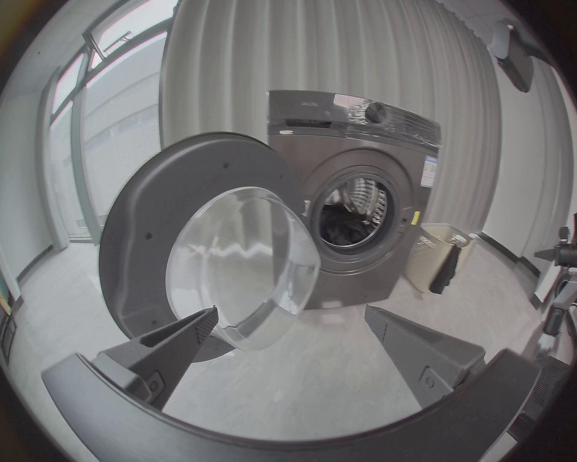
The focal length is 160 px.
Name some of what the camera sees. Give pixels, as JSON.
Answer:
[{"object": "window", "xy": [108, 120]}]

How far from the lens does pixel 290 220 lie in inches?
12.07

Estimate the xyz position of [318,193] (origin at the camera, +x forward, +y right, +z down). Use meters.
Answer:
(0.452, 0.089, -0.111)

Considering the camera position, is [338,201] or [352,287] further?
[338,201]

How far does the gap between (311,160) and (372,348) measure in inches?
29.15

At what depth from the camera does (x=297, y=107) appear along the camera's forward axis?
330 mm

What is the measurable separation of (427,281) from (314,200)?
837 millimetres

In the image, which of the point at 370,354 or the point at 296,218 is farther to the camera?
the point at 370,354

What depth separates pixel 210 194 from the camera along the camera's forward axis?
18.8 cm

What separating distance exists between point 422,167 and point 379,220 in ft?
0.85

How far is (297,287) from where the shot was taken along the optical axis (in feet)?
1.15

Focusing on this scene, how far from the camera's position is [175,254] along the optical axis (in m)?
0.17

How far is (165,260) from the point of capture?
155mm

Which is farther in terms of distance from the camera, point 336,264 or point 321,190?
point 336,264

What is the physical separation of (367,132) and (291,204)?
298 mm

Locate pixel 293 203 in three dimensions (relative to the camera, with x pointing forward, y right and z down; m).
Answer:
(0.362, 0.012, -0.064)

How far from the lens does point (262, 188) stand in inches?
10.48

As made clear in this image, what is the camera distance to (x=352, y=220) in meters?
0.67
